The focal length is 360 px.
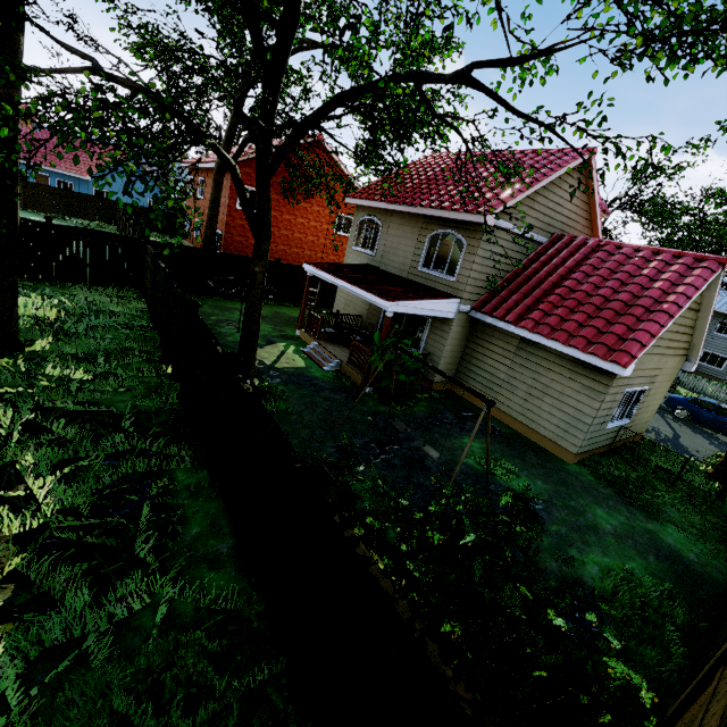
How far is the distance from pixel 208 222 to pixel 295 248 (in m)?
6.81

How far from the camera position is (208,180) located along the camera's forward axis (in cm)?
2566

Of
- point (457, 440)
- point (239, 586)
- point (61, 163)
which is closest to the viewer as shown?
point (239, 586)

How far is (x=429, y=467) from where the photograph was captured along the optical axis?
349 inches

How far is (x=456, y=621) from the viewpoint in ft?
11.2

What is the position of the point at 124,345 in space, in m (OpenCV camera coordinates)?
(-7.25, -0.53, 11.02)

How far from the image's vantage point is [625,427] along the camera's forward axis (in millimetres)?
11961

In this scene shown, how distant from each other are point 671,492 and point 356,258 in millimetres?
14829

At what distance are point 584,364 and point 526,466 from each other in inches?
135

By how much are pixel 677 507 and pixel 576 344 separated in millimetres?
5215

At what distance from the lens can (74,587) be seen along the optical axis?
429 centimetres

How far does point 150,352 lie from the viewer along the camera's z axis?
437 inches

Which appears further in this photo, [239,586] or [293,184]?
[293,184]

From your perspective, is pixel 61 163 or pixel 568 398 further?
pixel 61 163

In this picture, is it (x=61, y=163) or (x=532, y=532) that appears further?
(x=61, y=163)

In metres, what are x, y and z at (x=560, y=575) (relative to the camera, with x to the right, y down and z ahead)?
(3.50, 3.76, 6.46)

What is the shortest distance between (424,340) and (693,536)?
366 inches

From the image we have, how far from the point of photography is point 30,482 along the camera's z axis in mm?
5699

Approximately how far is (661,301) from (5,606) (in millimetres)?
14514

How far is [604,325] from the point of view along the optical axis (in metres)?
10.4

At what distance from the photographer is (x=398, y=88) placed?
12.5 metres

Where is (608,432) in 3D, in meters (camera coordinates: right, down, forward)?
(7.82, 2.20, 11.62)

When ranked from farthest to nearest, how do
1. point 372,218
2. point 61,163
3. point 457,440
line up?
1. point 61,163
2. point 372,218
3. point 457,440
